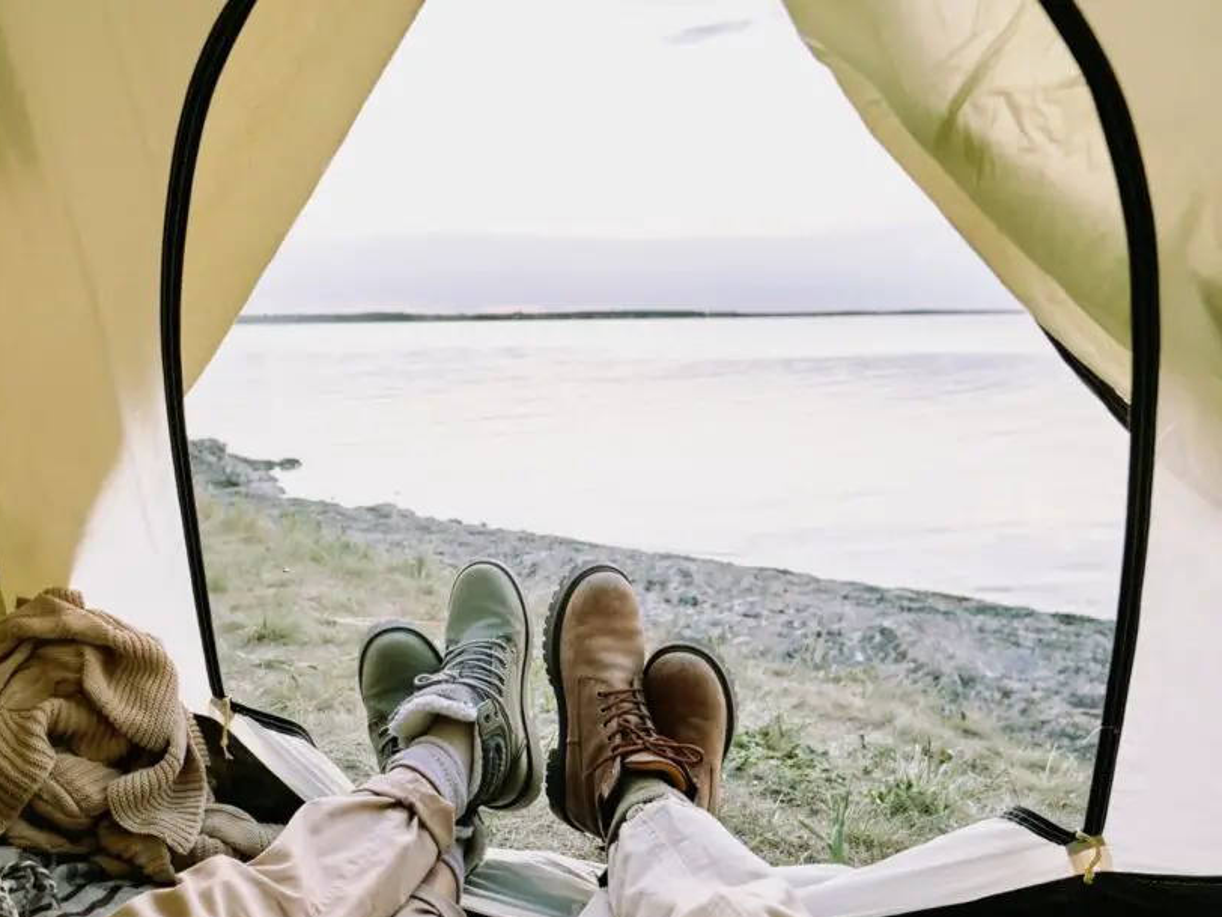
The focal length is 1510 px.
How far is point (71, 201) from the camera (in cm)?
130.3
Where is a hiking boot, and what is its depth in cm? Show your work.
Position in the image: (601, 700)
Opposite edges: (592, 565), (604, 836)
Apparent size = sqrt((604 - 592)^2 + (836 - 565)^2) = 271 px
Real size: about 26.0 cm
Depth = focal length * real size / apparent size = 1510 * 26.0 / 271 = 144.9 cm
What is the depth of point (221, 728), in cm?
142.2
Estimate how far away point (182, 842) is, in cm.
125.7
